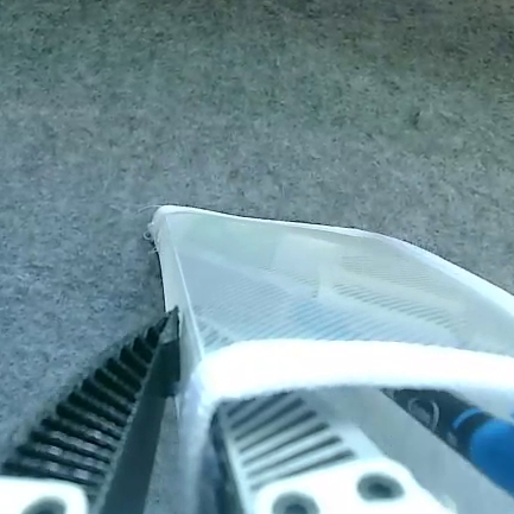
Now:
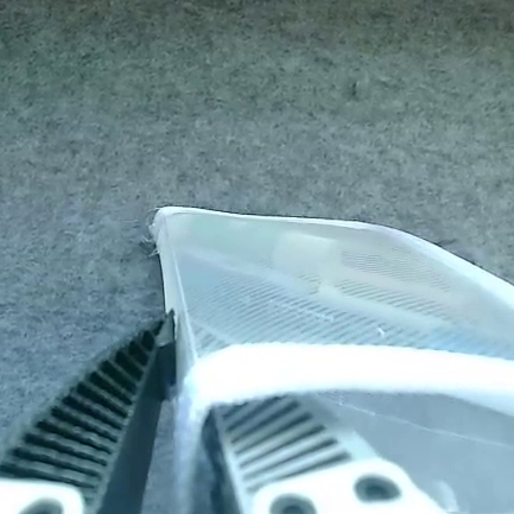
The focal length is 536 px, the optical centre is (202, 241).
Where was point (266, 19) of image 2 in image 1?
[341, 32]
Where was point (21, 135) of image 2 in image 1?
[83, 102]
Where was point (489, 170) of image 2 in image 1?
out of view
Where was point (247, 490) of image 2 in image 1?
on the gripper
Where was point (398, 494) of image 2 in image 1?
on the gripper
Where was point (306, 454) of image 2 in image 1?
on the gripper
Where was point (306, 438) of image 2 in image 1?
on the gripper
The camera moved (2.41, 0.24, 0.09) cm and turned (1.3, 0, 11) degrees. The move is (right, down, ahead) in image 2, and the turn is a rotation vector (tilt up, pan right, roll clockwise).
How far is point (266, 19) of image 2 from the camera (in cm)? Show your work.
Same point in image 1: (341, 32)
Lens distortion: small
With the camera's turn undone = (341, 32) rotated by (-1.3, 0, -11) degrees = (299, 23)
Parallax in x = 299 − 266 = 33 px
Pixels from centre = 299 − 202 = 97 px
Depth = (focal length × move right − pixels from centre × move ahead) / parallax = (536 × 2.41 − 97 × 0.09) / 33 = (1291.76 − 8.73) / 33 = 1283.03 / 33 = 38.9 cm
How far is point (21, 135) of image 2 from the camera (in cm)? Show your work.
Same point in image 1: (83, 102)
Lens distortion: small
With the camera's turn undone = (83, 102) rotated by (-1.3, 0, -11) degrees = (61, 140)
Parallax in x = 61 − 21 = 40 px
Pixels from centre = 61 − 202 = -141 px
Depth = (focal length × move right − pixels from centre × move ahead) / parallax = (536 × 2.41 − (-141) × 0.09) / 40 = (1291.76 − (-12.69)) / 40 = 1304.45 / 40 = 32.6 cm
